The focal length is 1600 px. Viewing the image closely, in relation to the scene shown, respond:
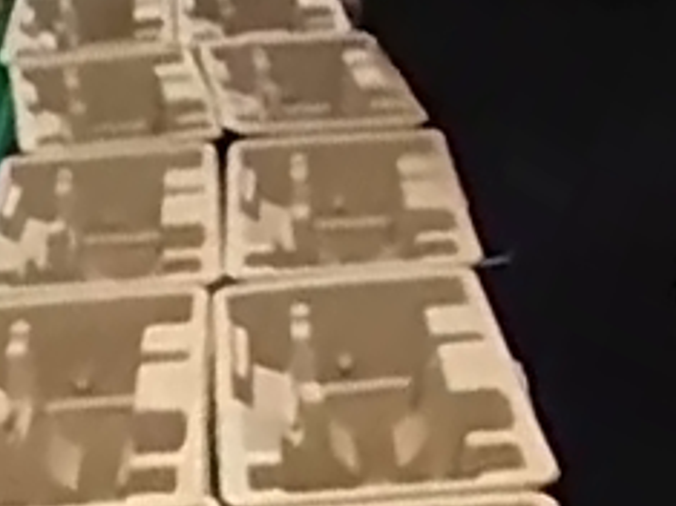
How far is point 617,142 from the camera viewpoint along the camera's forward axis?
3.813ft

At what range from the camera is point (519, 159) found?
4.034 feet

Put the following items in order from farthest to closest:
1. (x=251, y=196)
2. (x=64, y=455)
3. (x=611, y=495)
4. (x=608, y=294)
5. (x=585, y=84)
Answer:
(x=611, y=495) → (x=608, y=294) → (x=585, y=84) → (x=251, y=196) → (x=64, y=455)

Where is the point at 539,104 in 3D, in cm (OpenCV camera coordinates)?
(14.8, -10.9, 117.2)

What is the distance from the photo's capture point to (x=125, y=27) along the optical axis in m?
1.31

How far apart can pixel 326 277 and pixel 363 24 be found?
0.40m

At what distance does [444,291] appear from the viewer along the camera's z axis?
855mm

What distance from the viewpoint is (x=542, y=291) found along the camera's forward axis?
4.500 feet

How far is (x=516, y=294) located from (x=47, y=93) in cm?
44.3

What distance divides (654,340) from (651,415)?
4.47 inches

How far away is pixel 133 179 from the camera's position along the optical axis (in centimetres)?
103.6

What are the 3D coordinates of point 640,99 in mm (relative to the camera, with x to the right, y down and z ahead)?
(208, -106, 1098)

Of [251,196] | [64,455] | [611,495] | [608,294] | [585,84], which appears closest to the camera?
[64,455]

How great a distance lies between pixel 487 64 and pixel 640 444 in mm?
498

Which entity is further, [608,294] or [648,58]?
[608,294]

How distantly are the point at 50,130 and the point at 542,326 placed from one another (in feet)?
1.61

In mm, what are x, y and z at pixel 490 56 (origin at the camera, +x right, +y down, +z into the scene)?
(109, -141, 1145)

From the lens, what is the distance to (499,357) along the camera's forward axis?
0.76 m

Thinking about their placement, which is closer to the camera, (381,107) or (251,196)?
(251,196)

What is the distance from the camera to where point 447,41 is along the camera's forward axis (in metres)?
1.17

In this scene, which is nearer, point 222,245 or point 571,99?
point 222,245

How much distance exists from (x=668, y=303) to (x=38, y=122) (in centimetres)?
54.4

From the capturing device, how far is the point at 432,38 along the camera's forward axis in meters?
1.18
